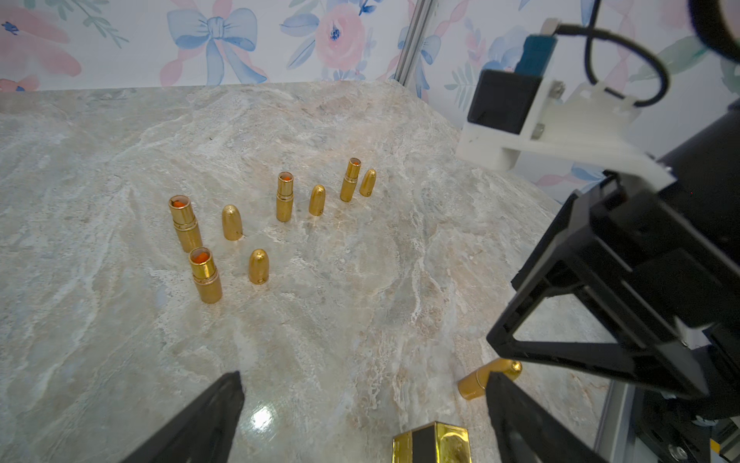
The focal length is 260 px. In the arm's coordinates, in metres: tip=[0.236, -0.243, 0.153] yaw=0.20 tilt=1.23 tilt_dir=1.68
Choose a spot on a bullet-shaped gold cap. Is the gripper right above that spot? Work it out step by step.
Bullet-shaped gold cap: at (229, 214)
Going straight down, the gripper lands at: (316, 440)
Offset right in the image: about -0.115 m
Offset up in the image: about 0.168 m
Image right, in the arm's axes = (cos(yaw), sin(yaw)) = (cos(0.20), sin(0.20)) = (0.980, 0.199)
Image up, in the arm's axes = (-sin(yaw), cos(yaw)) = (-0.199, 0.980)
Move = offset right * image right + offset up * image up = -0.115 * (0.980, 0.199) + 0.168 * (-0.199, 0.980) = (-0.146, 0.142) m
Target = tip + move = (0.236, -0.243) + (-0.146, 0.142) = (0.090, -0.101) m
Distance to move = sqrt((-0.146)^2 + 0.142^2) = 0.204 m
Lined up (within 0.02 m)? 0.204 >= 0.02, so no
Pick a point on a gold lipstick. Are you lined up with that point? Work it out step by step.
Gold lipstick: at (353, 168)
Going straight down, the gripper lands at: (316, 440)
Offset right in the image: about 0.008 m
Offset up in the image: about 0.268 m
Image right, in the arm's axes = (cos(yaw), sin(yaw)) = (cos(0.20), sin(0.20)) = (0.980, 0.199)
Image up, in the arm's axes = (-sin(yaw), cos(yaw)) = (-0.199, 0.980)
Move = offset right * image right + offset up * image up = 0.008 * (0.980, 0.199) + 0.268 * (-0.199, 0.980) = (-0.045, 0.264) m
Target = tip + move = (0.236, -0.243) + (-0.045, 0.264) = (0.191, 0.021) m
Distance to move = sqrt((-0.045)^2 + 0.264^2) = 0.268 m
Lined up (within 0.02 m)? 0.268 >= 0.02, so no
